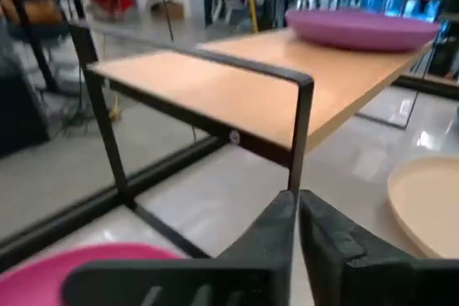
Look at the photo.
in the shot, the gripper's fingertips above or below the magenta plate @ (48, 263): Above.
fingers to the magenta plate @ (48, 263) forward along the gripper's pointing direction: 8.2 centimeters.
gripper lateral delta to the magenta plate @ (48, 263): 19.3 centimeters to the left.
